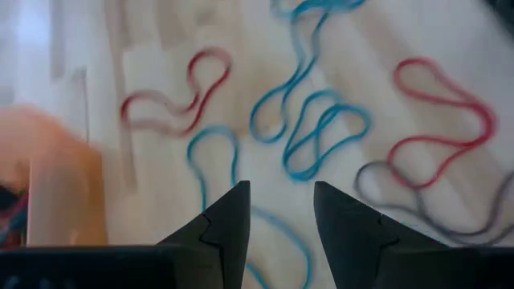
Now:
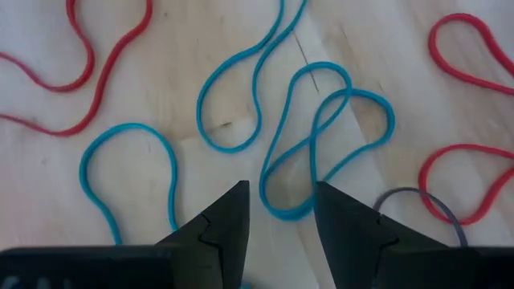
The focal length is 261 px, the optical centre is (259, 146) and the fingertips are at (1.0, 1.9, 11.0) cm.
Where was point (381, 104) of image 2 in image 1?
[361, 113]
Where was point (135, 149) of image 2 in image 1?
[215, 141]
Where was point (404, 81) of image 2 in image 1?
[378, 99]
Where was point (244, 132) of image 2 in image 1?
[274, 131]
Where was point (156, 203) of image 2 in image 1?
[224, 171]
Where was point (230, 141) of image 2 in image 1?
[267, 136]
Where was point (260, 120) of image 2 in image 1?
[286, 124]
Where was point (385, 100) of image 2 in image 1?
[364, 110]
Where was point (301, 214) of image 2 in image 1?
[309, 177]
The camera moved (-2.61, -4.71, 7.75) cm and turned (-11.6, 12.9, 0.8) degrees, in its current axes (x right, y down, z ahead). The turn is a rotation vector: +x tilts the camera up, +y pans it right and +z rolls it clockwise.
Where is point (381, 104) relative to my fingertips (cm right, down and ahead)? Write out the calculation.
In image 1: (361, 113)
Lens distortion: small
With the camera's turn undone = (361, 113) rotated by (11.6, -12.9, -0.8) degrees = (300, 60)
Disparity in x = 300 − 381 = -81 px
Pixels from centre = 300 − 259 = 41 px
Depth = (focal length × move right − pixels from centre × move ahead) ÷ disparity = (261 × (-2.61) − 41 × 7.75) ÷ (-81) = (-681.21 − 317.75) ÷ (-81) = -998.96 ÷ (-81) = 12.3 cm
Right of the camera = (x − centre x) × depth ÷ focal length = (381 − 259) × 12.3 ÷ 261 = 5.7 cm
Down from the camera = (y − centre y) × depth ÷ focal length = (104 − 146) × 12.3 ÷ 261 = -2.0 cm
From the fingertips = (right, down, depth) − fingertips = (5.7, -2.0, 12.3) − (1.0, 1.9, 11.0) = (4.7, -3.9, 1.3) cm
Between the fingers? no
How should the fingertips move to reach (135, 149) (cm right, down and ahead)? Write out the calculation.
In image 1: (215, 141)
Lens distortion: small
With the camera's turn undone = (215, 141) rotated by (11.6, -12.9, -0.8) degrees = (148, 86)
Disparity in y = 86 − 149 = -63 px
Pixels from centre = 86 − 146 = -60 px
Depth = (focal length × move down − pixels from centre × move ahead) ÷ disparity = (261 × (-4.71) − (-60) × 7.75) ÷ (-63) = (-1229.31 − (-465)) ÷ (-63) = -764.31 ÷ (-63) = 12.1 cm
Right of the camera = (x − centre x) × depth ÷ focal length = (135 − 259) × 12.1 ÷ 261 = -5.7 cm
Down from the camera = (y − centre y) × depth ÷ focal length = (149 − 146) × 12.1 ÷ 261 = 0.1 cm
From the fingertips = (right, down, depth) − fingertips = (-5.7, 0.1, 12.1) − (1.0, 1.9, 11.0) = (-6.7, -1.8, 1.1) cm
Between the fingers? no
